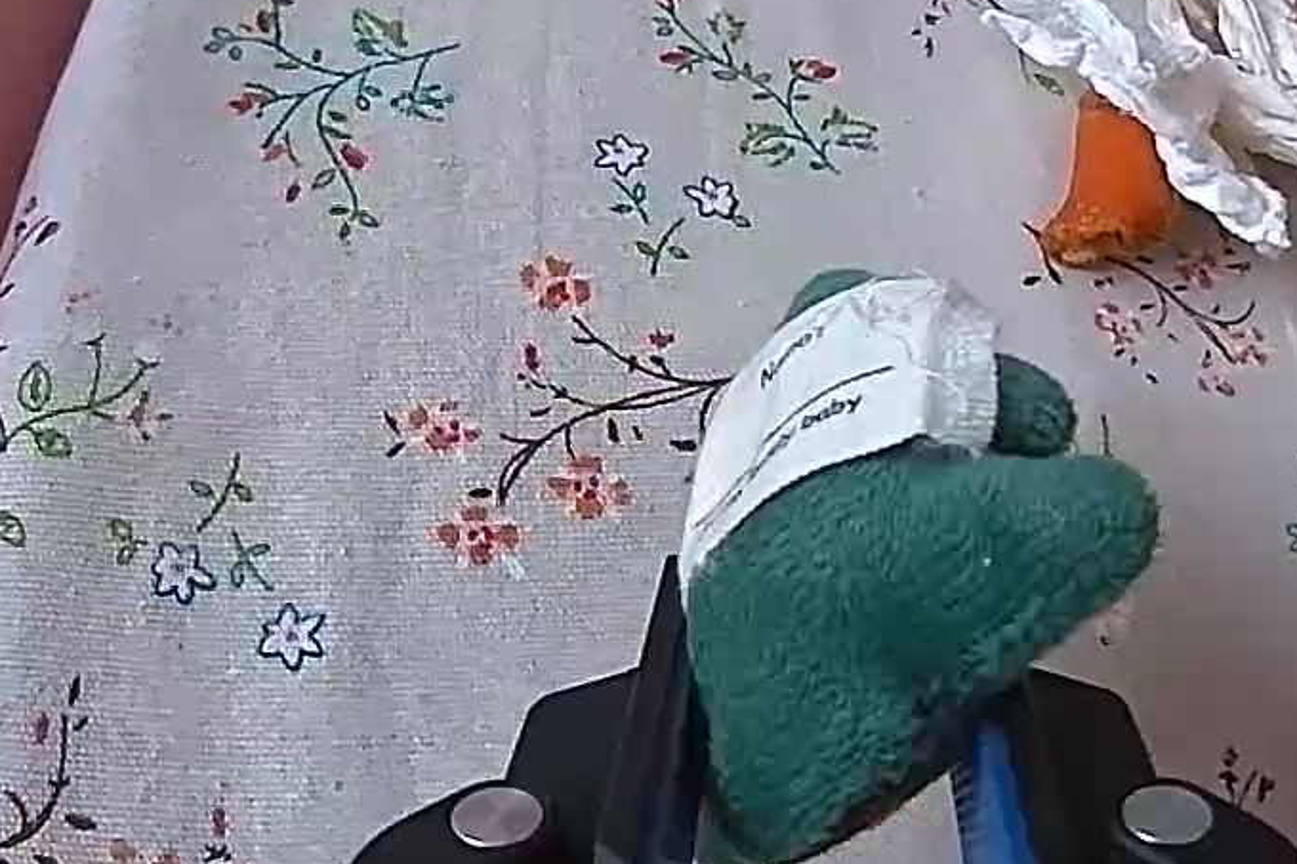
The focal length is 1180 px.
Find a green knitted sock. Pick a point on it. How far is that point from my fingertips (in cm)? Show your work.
Where the fingertips would meet: pixel (809, 604), depth ~ 13.1 cm
Green knitted sock: pixel (899, 584), depth ~ 8.6 cm
Ahead = object depth - fingertip depth = 8.6 - 13.1 = -4.5 cm
Right of the fingertips ~ 0.7 cm
Down from the fingertips ~ -1.3 cm
Straight-line distance = sqrt(ahead**2 + right**2 + down**2) = sqrt((-4.5)**2 + 0.7**2 + (-1.3)**2) = 4.7 cm
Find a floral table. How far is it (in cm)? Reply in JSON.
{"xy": [365, 241], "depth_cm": 17.8}
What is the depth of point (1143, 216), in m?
0.210
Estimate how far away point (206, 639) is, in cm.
13.8
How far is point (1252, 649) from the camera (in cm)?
18.6
